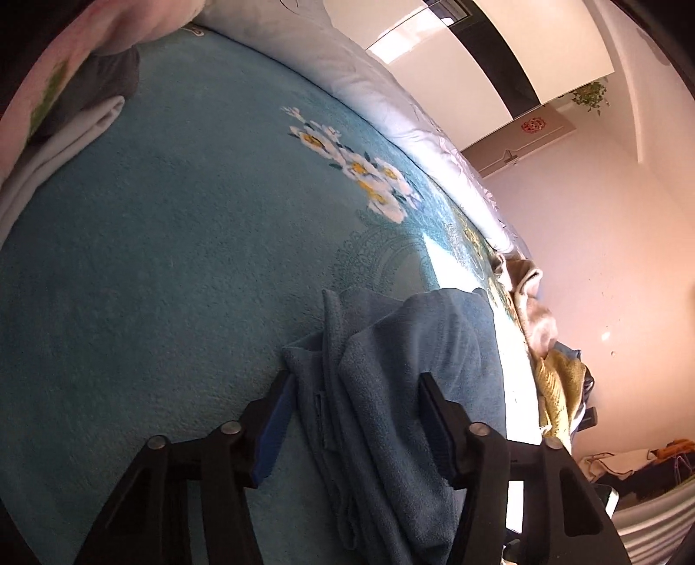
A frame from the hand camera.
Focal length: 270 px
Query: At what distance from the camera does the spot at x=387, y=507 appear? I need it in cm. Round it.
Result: 8 cm
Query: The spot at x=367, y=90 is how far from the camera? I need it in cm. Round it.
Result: 33 cm
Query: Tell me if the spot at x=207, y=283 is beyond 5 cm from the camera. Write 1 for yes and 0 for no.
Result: 1
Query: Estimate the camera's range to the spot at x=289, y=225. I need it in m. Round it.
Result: 0.16 m
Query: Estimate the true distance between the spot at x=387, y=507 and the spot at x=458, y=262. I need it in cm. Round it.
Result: 36 cm
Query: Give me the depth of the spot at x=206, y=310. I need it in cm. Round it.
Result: 10 cm
